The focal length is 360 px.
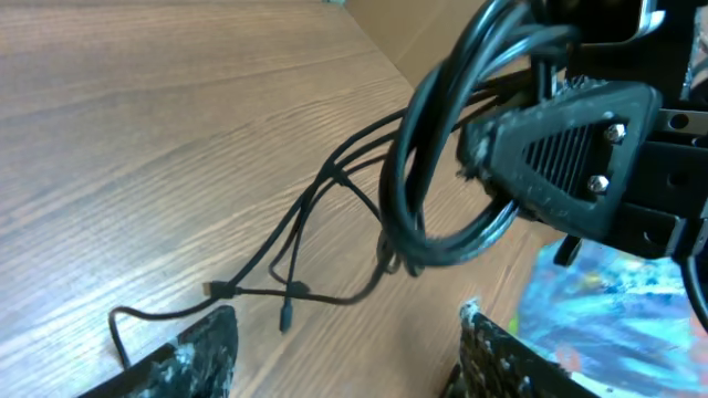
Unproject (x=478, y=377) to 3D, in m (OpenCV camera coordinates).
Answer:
(0.029, 0.042, 0.085)

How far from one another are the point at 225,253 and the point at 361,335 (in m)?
0.207

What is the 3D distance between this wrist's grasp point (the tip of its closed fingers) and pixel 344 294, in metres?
0.414

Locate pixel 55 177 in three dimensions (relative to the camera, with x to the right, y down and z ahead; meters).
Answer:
(-0.318, -0.024, 0.378)

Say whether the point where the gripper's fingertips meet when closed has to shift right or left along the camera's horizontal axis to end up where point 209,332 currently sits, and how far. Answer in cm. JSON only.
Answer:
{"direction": "left", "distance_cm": 3.0}

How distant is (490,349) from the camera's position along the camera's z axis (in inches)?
3.01

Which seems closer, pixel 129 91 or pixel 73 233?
pixel 73 233

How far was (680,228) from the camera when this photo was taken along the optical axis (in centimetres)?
13.8

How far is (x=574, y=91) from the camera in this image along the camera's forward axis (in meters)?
0.136

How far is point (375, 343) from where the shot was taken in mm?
485

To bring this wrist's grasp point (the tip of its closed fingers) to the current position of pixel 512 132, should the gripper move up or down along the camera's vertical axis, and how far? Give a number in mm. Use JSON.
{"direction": "up", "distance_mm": 56}

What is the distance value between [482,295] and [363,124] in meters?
0.396

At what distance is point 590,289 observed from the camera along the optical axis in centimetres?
87.9

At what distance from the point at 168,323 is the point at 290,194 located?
0.235 metres

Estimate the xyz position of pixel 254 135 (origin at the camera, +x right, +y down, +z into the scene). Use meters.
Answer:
(-0.154, -0.099, 0.553)

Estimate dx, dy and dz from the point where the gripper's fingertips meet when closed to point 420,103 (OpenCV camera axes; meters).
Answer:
(0.020, -0.061, 0.008)

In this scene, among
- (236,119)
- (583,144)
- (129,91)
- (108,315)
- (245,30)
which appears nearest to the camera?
(583,144)

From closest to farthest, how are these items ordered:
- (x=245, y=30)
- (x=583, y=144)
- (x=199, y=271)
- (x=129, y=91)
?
(x=583, y=144)
(x=199, y=271)
(x=129, y=91)
(x=245, y=30)

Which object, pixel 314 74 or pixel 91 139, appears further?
pixel 314 74

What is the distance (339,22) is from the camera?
0.875 metres

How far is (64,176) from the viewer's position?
1.256 feet

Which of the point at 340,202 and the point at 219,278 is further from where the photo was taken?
the point at 340,202

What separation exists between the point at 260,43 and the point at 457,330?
616mm

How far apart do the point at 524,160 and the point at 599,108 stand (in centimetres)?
3.7

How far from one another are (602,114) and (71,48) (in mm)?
589

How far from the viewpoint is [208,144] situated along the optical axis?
0.501m

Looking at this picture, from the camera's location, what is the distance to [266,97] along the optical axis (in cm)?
60.8
